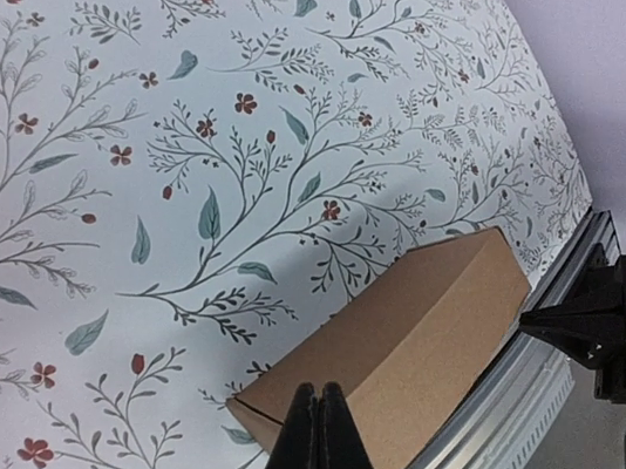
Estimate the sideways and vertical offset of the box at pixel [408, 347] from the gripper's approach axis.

4.3 cm right, 5.3 cm down

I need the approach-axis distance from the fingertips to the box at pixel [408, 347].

6.8 cm

